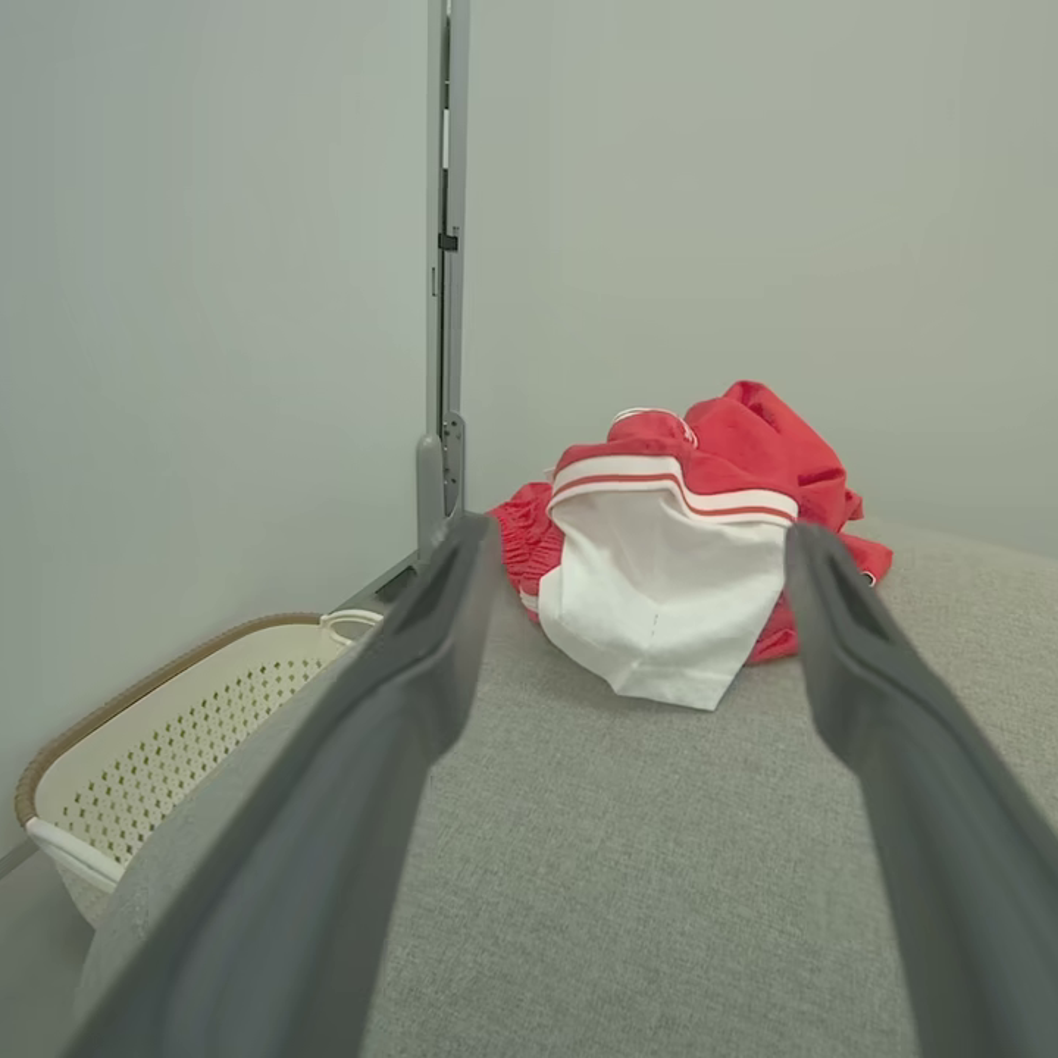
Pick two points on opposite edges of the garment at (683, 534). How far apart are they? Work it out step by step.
True size ≈ 14.2 cm
Opposite edges: (610, 430), (771, 659)
Apparent size = sqrt((771 - 610)^2 + (659 - 430)^2) = 280 px
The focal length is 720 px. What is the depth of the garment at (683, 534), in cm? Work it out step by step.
Distance = focal length * true size / apparent size = 720 * 14.2 / 280 = 36.5 cm
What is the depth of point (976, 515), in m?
0.881
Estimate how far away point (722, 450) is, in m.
0.386
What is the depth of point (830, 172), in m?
0.800
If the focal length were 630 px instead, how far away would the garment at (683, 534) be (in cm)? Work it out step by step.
Distance = focal length * true size / apparent size = 630 * 14.2 / 280 = 31.9 cm
